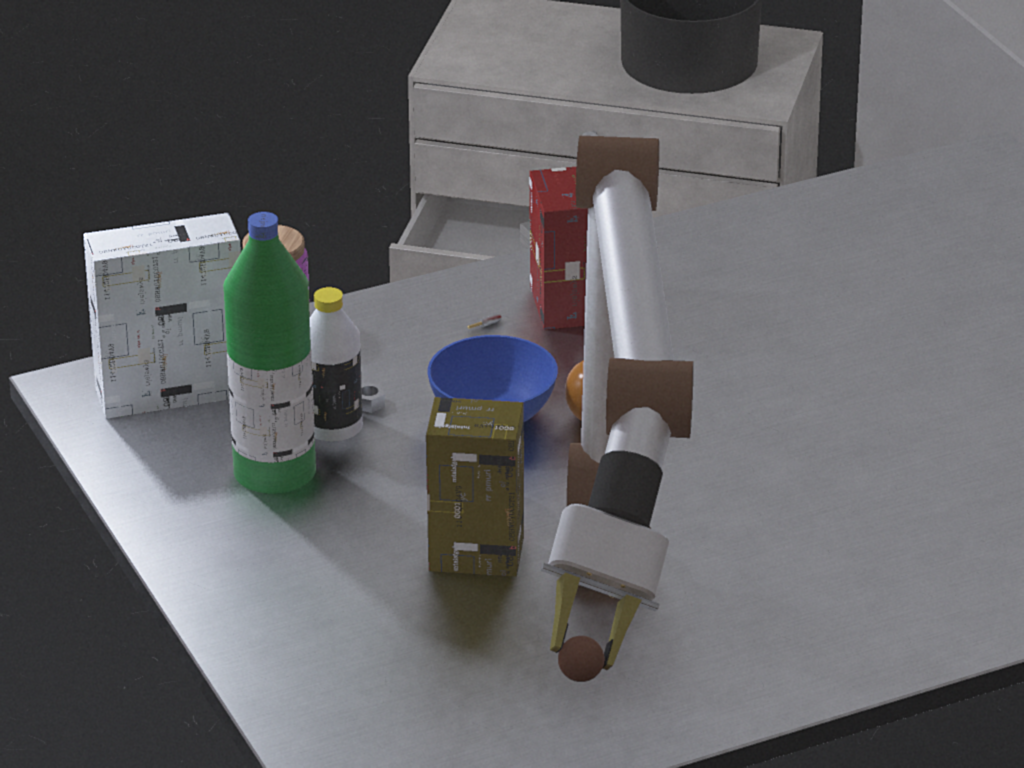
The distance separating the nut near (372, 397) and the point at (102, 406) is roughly 0.30 metres.
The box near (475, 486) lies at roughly 3.87 metres from the camera.
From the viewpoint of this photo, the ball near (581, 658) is 3.50 metres away.
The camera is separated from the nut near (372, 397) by 4.18 metres.
